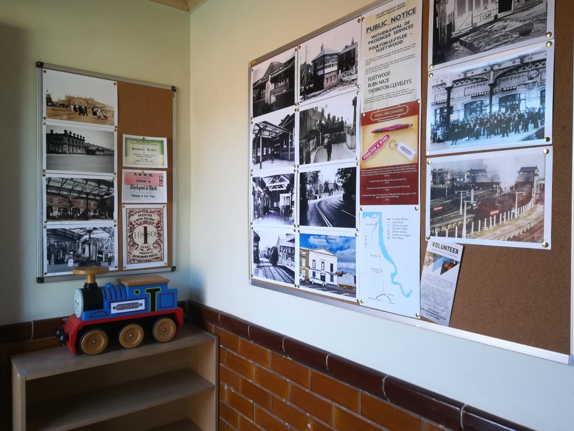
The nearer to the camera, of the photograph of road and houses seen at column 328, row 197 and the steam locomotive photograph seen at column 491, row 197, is the steam locomotive photograph.
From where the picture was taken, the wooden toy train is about 211 centimetres away.
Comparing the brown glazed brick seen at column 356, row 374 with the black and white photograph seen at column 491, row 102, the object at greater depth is the brown glazed brick.
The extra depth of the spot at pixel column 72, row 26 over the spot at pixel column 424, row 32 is 80 centimetres.
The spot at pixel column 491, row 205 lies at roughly 130 centimetres from the camera.
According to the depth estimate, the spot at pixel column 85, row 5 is 227 centimetres from the camera.
